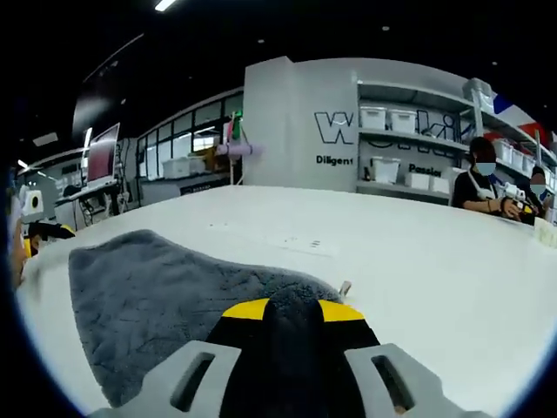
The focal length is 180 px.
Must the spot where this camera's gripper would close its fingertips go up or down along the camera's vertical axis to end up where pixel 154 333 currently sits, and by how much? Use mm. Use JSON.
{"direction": "down", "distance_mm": 24}

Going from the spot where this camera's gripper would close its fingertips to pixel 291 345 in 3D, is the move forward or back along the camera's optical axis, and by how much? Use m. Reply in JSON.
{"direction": "back", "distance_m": 0.043}

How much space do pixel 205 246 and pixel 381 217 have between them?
431mm

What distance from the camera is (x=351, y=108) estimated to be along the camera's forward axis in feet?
6.78

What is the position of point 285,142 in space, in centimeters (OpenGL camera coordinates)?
(-5.3, 103.6, -241.2)

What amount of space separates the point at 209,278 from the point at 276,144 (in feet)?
8.34

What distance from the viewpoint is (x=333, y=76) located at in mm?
1991

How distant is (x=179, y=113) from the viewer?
3.56m

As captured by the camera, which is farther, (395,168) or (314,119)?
(314,119)

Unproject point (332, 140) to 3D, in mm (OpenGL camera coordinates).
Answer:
(595, 1032, -2293)

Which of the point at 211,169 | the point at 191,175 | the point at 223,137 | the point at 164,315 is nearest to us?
the point at 164,315

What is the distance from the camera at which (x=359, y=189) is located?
7.494 ft

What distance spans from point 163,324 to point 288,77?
290.0cm

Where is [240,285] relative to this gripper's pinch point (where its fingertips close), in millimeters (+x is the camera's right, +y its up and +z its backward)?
(-51, 0, -12)

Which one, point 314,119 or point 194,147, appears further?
point 194,147

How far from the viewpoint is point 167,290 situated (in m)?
0.13

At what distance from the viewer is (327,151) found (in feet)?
7.74

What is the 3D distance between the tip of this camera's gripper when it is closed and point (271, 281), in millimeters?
27

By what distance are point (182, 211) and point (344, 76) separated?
266.8 cm

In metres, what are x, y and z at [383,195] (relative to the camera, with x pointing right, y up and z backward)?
(1.227, 0.279, -2.161)

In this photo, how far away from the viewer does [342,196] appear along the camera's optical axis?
743mm

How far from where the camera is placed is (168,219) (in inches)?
16.99

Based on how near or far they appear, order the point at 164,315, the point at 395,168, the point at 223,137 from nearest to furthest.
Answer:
the point at 164,315
the point at 395,168
the point at 223,137

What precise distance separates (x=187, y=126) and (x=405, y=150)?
4.62 meters

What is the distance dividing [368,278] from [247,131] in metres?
2.73

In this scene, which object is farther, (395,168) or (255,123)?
(255,123)

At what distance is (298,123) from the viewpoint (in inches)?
92.66
